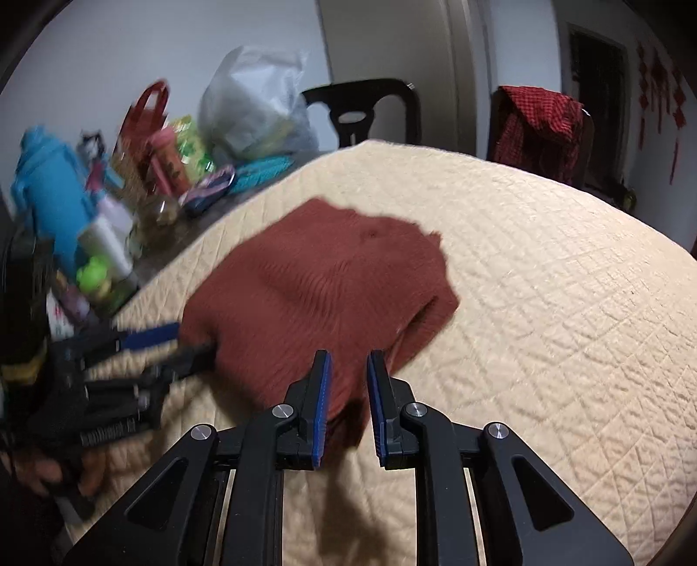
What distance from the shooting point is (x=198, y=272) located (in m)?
0.281

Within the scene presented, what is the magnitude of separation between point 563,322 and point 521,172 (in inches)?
13.93

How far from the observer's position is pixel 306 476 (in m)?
0.119

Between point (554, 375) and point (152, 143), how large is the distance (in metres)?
0.756

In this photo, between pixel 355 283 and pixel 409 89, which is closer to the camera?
pixel 355 283

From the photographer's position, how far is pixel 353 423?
0.126 m

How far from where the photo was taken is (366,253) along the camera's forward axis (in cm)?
19.0

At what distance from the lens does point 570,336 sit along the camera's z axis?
0.149 m

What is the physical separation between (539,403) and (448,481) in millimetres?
127

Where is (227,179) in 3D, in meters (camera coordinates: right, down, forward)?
(-0.245, -0.228, 0.477)

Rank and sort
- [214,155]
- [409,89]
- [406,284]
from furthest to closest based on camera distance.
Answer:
[214,155], [409,89], [406,284]

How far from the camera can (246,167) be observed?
60.2 centimetres

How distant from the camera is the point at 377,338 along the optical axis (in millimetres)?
134

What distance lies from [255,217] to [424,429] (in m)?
0.359

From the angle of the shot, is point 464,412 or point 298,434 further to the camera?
point 464,412

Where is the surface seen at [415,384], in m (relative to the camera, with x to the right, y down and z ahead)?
(0.042, 0.058, 0.153)

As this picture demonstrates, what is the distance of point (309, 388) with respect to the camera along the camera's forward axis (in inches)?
3.40

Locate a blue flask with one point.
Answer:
(52, 192)
